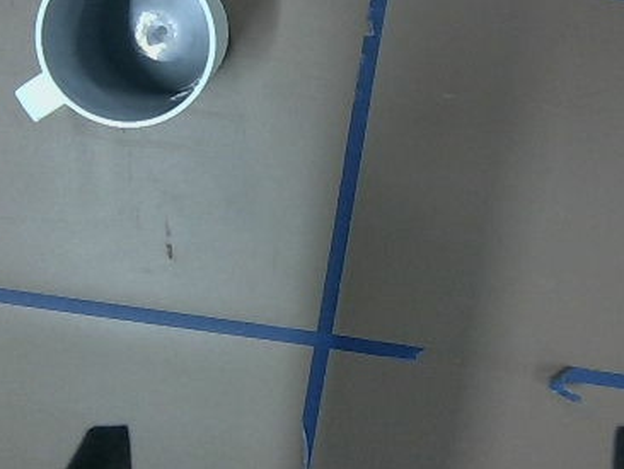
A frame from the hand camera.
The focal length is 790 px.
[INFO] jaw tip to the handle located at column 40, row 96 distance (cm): 35.9
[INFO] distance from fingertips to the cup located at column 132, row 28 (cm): 34.7
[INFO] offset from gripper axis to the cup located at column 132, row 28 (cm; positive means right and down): [-11.3, -10.4]
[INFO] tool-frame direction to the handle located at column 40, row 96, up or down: up
